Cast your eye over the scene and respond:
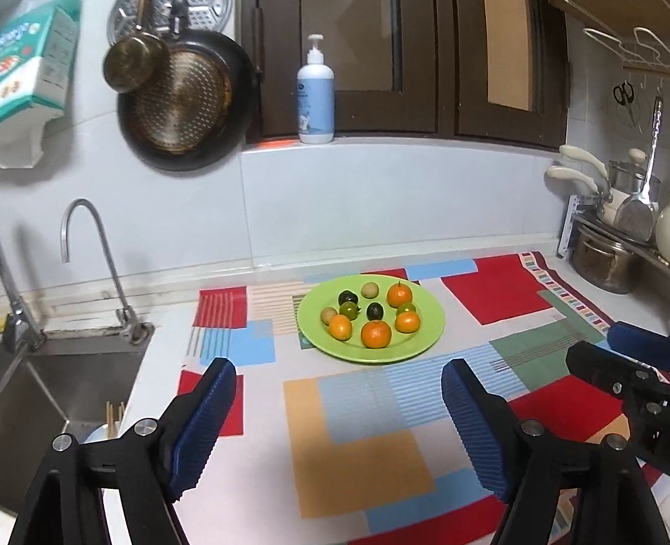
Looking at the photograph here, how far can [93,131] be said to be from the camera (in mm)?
383

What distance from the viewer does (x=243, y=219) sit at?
51.8 cm

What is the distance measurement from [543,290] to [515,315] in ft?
0.447

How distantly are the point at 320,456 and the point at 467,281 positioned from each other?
425mm

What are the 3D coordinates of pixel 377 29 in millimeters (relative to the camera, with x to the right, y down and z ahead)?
(78, -459, 477)

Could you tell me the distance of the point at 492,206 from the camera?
598 mm

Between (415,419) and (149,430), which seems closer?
(149,430)

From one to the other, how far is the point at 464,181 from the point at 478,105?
18.1 centimetres

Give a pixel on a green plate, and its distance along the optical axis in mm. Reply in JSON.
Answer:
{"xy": [423, 343], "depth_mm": 410}

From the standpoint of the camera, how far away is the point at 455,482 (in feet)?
0.801

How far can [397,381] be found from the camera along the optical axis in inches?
14.67

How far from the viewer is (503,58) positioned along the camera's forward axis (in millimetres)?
520

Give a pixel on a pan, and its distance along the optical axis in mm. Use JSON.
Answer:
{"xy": [185, 111], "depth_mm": 379}

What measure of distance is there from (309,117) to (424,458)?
48.9 centimetres

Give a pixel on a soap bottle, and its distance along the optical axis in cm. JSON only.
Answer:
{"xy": [315, 100], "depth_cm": 45.4}

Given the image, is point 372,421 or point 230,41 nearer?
point 372,421

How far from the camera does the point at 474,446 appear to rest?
0.265 ft

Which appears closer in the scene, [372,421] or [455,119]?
[372,421]

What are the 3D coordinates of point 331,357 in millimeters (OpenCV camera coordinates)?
(-5, 113, 416)

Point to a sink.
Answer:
(2,405)

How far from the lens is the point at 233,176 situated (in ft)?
1.576
